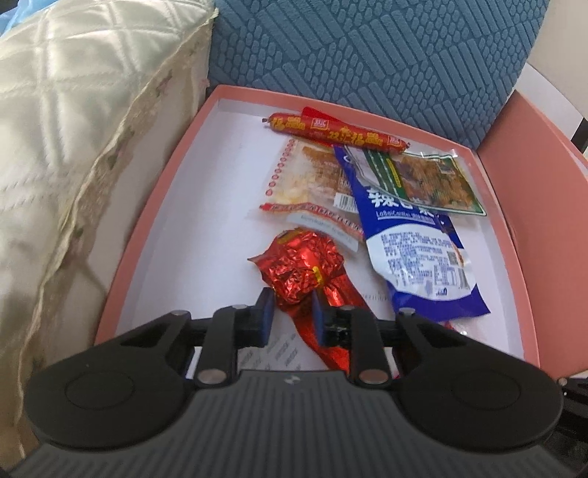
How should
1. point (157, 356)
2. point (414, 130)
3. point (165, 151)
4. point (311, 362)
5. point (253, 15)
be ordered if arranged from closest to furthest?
point (157, 356) < point (311, 362) < point (165, 151) < point (253, 15) < point (414, 130)

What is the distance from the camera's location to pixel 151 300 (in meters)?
0.151

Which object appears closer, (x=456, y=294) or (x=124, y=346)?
(x=124, y=346)

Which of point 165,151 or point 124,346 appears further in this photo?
point 165,151

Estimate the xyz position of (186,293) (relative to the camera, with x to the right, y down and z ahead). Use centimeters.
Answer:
(-6.9, 3.7, 15.9)

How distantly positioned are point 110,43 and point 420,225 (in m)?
0.251

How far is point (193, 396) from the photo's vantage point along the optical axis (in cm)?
5.4

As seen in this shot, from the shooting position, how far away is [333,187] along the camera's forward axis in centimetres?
22.6

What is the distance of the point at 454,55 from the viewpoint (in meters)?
0.221

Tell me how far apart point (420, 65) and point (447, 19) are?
6.7 centimetres

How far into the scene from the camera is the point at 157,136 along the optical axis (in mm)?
153

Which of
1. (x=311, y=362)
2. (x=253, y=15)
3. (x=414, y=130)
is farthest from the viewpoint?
(x=414, y=130)

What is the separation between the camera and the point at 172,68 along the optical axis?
0.142 m

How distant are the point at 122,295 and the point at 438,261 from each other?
221 millimetres

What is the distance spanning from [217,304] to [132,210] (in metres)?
0.077

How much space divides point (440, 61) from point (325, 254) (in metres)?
0.255

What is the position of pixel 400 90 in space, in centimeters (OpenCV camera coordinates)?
(11.3, -15.8, 26.2)

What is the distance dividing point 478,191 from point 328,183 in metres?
0.194

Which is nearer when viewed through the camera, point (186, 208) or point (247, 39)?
point (186, 208)

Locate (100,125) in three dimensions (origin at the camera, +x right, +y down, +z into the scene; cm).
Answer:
(-8.5, -4.7, 9.0)

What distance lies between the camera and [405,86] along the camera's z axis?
0.850 feet

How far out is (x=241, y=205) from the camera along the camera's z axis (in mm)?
203

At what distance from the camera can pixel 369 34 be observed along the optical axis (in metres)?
0.217
